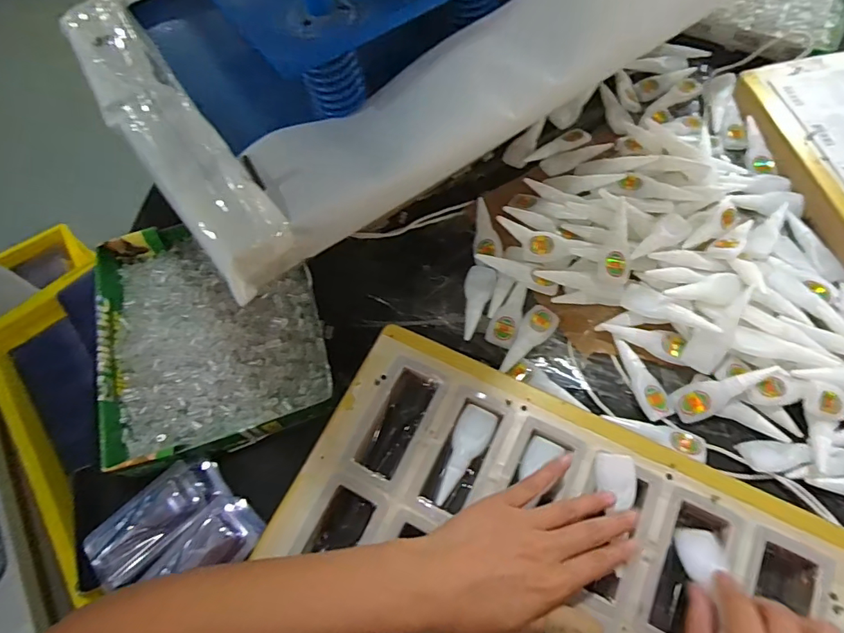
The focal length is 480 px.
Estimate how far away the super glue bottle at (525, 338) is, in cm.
46.4
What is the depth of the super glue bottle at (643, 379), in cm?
44.9
